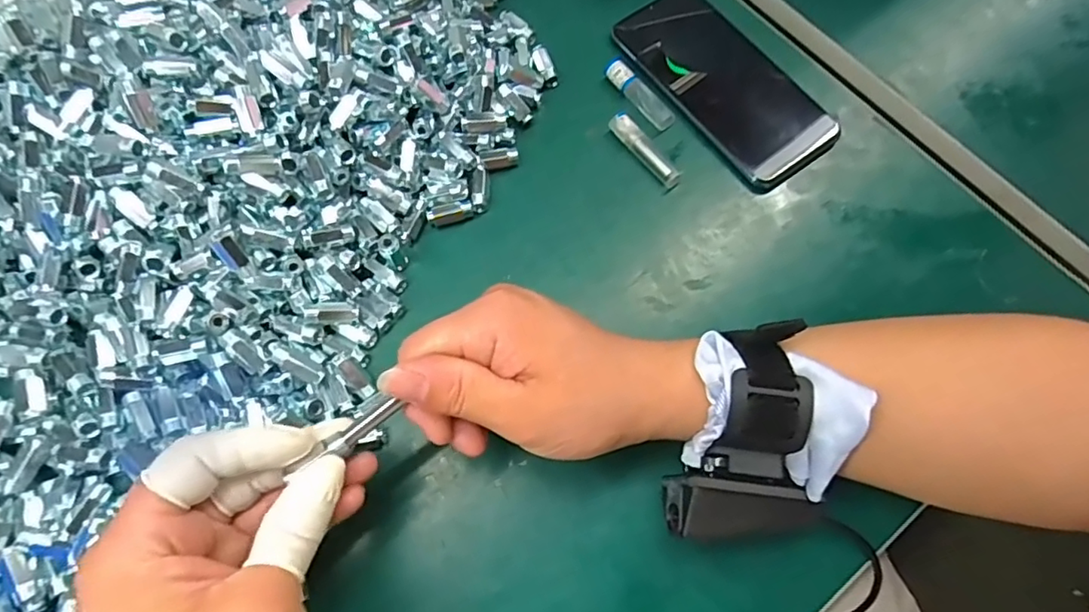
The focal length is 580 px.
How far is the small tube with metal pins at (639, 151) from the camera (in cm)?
36.7
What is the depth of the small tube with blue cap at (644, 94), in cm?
37.9
